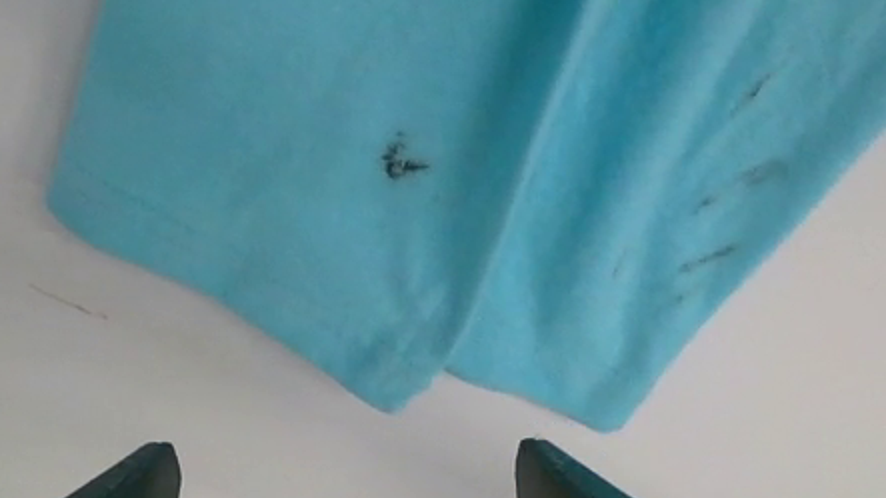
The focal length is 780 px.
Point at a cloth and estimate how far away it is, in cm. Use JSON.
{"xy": [481, 131], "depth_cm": 19.3}
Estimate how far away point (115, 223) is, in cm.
21.4
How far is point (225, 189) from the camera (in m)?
0.208
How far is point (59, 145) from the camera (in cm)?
21.0
